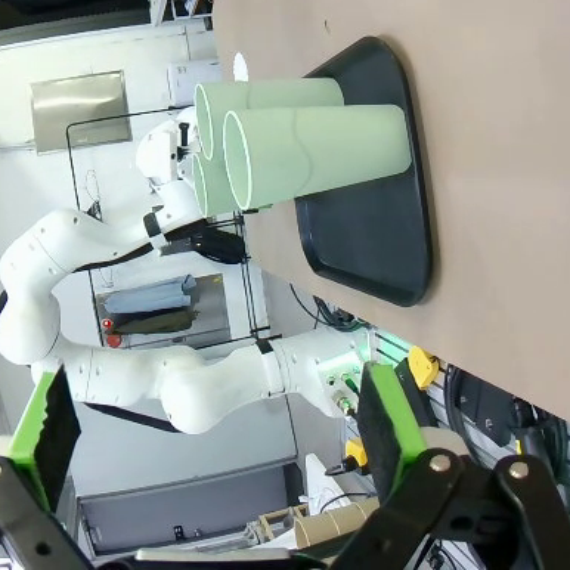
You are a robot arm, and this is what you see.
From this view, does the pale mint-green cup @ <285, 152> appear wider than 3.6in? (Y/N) N
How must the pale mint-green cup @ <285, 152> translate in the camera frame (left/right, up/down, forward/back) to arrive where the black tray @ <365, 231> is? 4.5in right, 2.4in down, 6.4in forward
